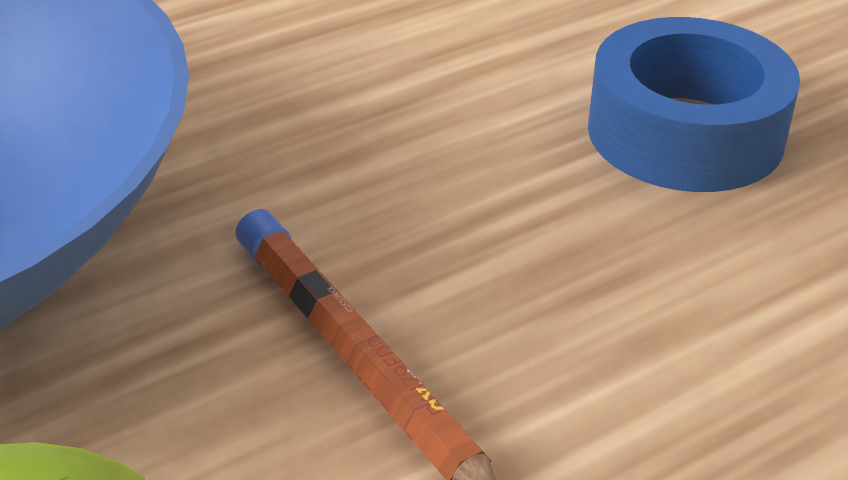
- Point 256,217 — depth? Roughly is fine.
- around 29 centimetres
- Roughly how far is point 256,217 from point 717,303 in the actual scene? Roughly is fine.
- around 10 centimetres
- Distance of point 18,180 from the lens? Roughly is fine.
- around 30 centimetres
